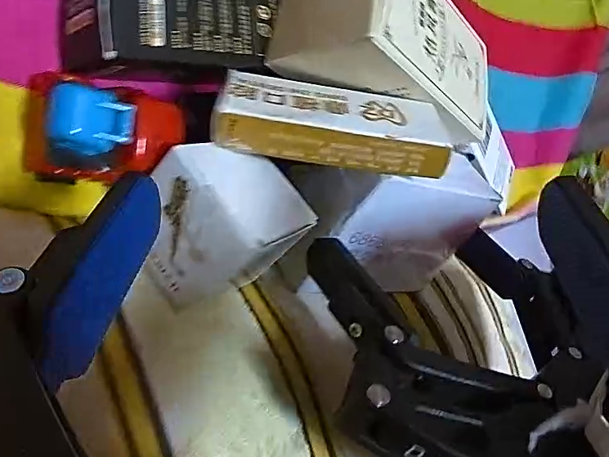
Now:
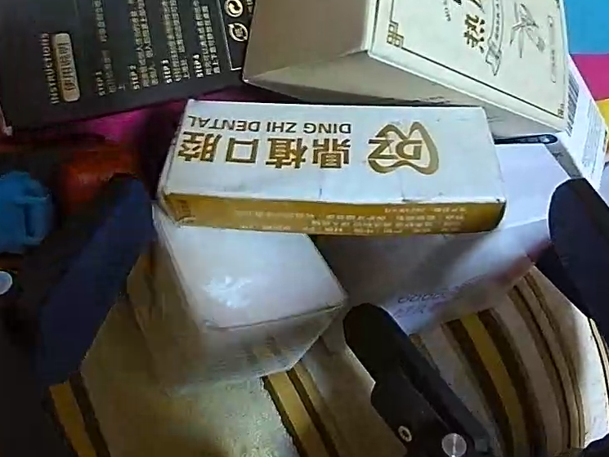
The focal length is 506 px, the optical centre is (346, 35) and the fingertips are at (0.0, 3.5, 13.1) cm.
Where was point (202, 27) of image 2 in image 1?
[242, 20]
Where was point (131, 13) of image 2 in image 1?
out of view
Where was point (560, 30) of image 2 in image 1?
[482, 72]
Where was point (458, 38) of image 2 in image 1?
[420, 48]
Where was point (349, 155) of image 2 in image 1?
[348, 110]
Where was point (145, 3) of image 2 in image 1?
out of view
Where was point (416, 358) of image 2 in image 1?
[365, 276]
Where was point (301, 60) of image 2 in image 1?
[318, 44]
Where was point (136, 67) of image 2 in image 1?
[198, 35]
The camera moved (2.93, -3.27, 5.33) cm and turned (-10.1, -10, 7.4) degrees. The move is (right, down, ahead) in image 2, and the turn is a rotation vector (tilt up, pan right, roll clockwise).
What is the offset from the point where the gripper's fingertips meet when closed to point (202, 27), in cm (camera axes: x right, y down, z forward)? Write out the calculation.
Match in image 1: (242, 20)
Lens distortion: small
With the camera's turn undone = (242, 20) rotated by (10.1, 10, -7.4) degrees = (324, -61)
Parallax in x = 324 - 202 = 122 px
Pixels from centre = 324 - 346 = -22 px
Depth = (focal length * move right - pixels from centre * move ahead) / parallax = (506 * 2.93 - (-22) * 5.33) / 122 = (1482.58 - (-117.26)) / 122 = 1599.84 / 122 = 13.1 cm
Right of the camera = (x - centre x) * depth / focal length = (202 - 346) * 13.1 / 506 = -3.7 cm
Down from the camera = (y - centre y) * depth / focal length = (27 - 35) * 13.1 / 506 = -0.2 cm
From the fingertips = (right, down, depth) - fingertips = (-3.7, -0.2, 13.1) - (0.0, 3.5, 13.1) = (-3.7, -3.7, 0.0) cm
Between the fingers? no
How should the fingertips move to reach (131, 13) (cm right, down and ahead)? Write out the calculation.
Match in image 1: out of view, so can't triangulate
Estimated depth: about 11.7 cm
Right of the camera: about -5.3 cm
Down from the camera: about -0.5 cm
From the fingertips = (right, down, depth) - fingertips = (-5.3, -0.5, 11.7) - (0.0, 3.5, 13.1) = (-5.3, -4.0, -1.4) cm
Between the fingers? no
